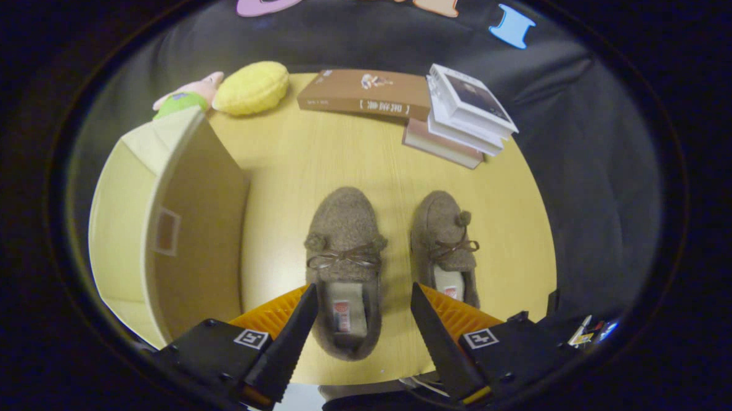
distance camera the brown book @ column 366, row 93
338 millimeters
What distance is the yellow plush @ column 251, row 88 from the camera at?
270 millimeters
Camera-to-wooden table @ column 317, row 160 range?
325 millimeters
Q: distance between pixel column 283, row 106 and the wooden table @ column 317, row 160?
200 millimeters
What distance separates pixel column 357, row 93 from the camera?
337 millimeters
